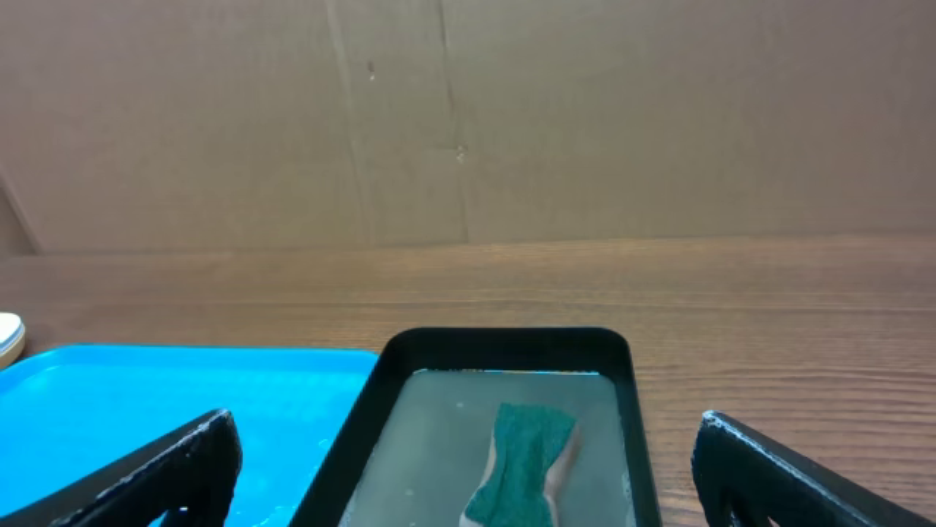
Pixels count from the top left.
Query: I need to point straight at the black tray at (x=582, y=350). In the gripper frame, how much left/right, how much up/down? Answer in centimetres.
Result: Right 9.2 cm; down 14.8 cm
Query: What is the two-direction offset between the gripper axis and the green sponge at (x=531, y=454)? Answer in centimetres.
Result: Right 4.0 cm; down 15.3 cm
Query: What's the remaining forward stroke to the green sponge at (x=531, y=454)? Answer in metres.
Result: About 0.140 m
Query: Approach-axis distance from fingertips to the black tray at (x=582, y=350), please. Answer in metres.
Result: About 0.241 m
